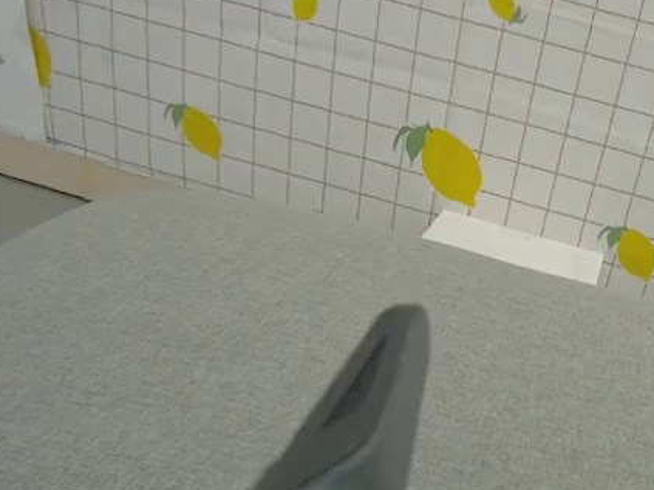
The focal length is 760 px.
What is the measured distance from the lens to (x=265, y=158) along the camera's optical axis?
107.9 centimetres

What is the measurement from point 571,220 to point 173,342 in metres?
0.687

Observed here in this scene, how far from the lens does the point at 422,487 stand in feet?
0.884

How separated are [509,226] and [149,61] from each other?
0.510m

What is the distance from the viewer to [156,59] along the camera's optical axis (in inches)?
42.51

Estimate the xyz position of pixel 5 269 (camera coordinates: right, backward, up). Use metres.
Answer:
(-0.146, -0.408, -0.012)

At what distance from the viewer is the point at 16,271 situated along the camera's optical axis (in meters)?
0.406

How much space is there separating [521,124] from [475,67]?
87 mm

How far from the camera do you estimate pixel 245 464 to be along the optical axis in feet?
0.932

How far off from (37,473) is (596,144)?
75.0cm

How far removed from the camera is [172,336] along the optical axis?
14.05 inches

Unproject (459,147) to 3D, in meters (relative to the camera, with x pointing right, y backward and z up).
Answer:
(0.163, -0.955, 0.124)

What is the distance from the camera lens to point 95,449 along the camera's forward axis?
0.293 metres

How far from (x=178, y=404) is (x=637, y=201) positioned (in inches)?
28.33

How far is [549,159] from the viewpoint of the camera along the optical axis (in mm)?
909

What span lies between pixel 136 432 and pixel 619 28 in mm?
716

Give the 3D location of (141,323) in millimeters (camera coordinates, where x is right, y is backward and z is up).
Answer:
(-78, -366, -35)

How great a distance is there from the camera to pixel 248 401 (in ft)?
1.038
